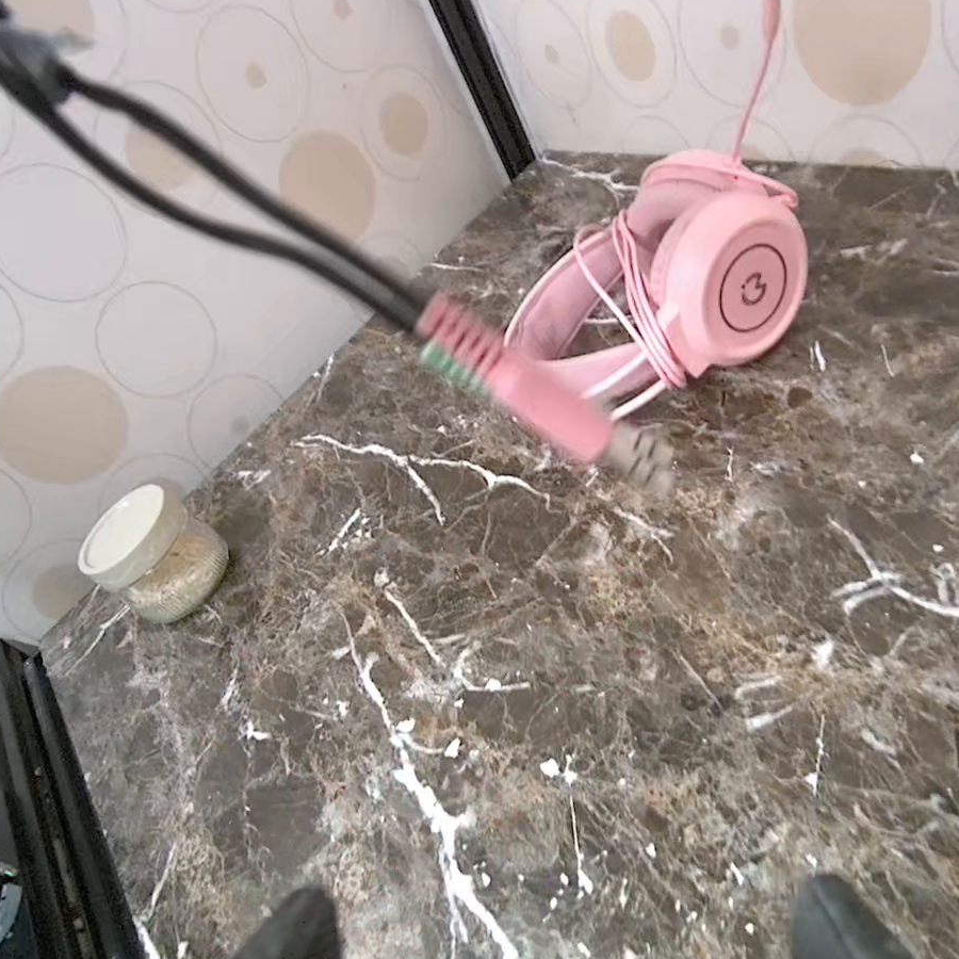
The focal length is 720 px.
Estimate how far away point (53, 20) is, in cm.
57.3
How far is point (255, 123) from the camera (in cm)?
69.0
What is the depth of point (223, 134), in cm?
67.7
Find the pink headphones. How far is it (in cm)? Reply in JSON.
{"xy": [708, 257], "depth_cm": 42.8}
